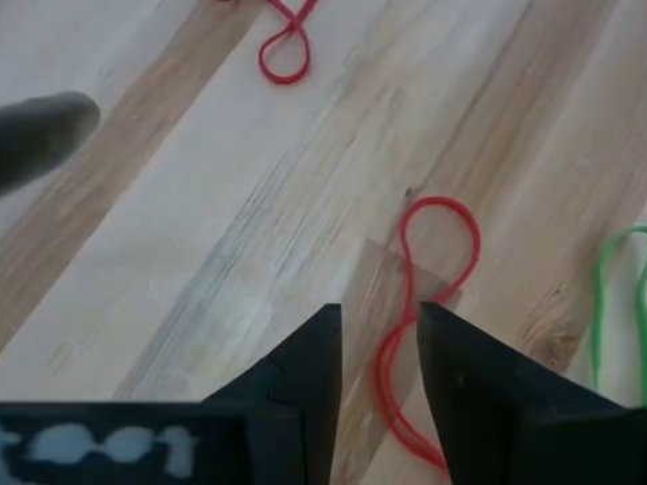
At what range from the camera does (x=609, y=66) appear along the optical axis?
176mm

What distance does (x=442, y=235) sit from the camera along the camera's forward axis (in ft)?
0.530

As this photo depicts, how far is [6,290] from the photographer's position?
0.544ft

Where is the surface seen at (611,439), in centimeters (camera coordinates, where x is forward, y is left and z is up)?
(4.1, -2.8, -2.0)

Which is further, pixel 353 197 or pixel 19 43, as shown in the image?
pixel 19 43

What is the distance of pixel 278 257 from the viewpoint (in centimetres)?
16.3

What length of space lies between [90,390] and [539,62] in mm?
215

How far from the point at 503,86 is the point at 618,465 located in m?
0.166

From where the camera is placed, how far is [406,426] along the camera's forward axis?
145 millimetres

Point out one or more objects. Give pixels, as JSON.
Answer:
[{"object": "twisted red rubber band", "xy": [440, 249]}, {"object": "green band", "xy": [623, 310]}]

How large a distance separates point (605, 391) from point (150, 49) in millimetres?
222

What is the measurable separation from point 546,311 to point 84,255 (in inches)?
6.76

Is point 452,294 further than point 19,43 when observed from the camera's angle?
No

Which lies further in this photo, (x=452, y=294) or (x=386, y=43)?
(x=386, y=43)

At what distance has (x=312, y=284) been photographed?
0.160 m

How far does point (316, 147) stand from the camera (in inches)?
6.84

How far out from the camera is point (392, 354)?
151mm

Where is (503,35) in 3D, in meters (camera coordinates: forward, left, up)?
(0.182, -0.077, 0.088)
